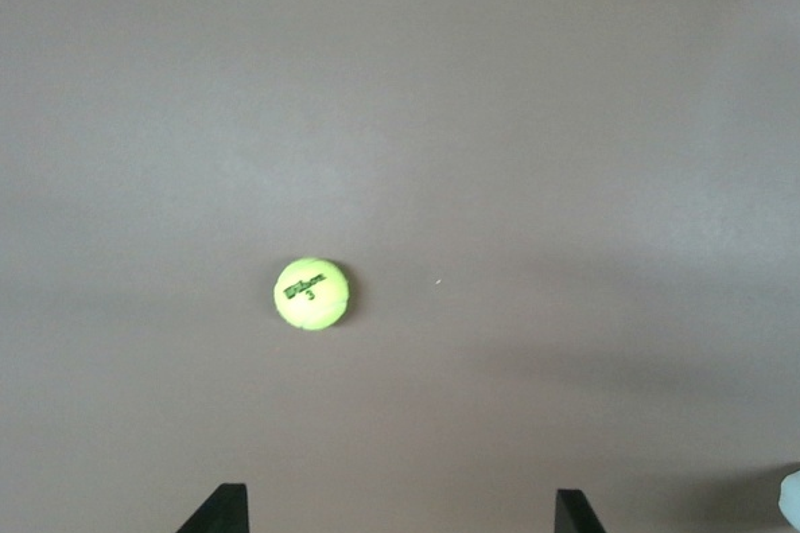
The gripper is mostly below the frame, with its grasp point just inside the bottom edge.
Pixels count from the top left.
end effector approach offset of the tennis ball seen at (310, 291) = 316 millimeters
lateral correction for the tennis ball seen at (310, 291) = left
